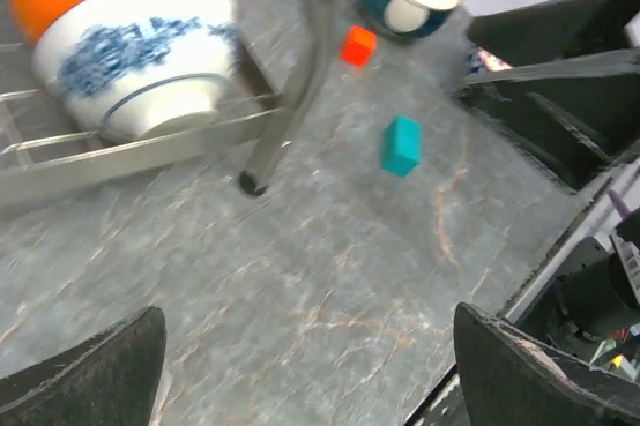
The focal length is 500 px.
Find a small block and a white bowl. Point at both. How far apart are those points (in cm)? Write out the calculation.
Small block: at (362, 40), depth ≈ 49.5 cm
White bowl: at (138, 52), depth ≈ 24.9 cm
Difference in the image plane ≈ 17.6 cm
Depth difference = 49.5 − 24.9 = 24.6 cm
Distance = √(difference in the image plane² + depth difference²) = √(17.6² + 24.6²) = 30.2 cm
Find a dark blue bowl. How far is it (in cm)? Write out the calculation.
Position in the image: (406, 14)
Edge pixels: (361, 8), (454, 8)
Apparent span = 454 − 361 = 93 px
Actual span ≈ 9.8 cm
Distance from the camera = focal length × actual span / apparent span = 500 × 9.8 / 93 = 52.7 cm
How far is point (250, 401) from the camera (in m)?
0.318
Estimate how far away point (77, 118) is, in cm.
27.8
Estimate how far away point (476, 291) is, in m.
0.437
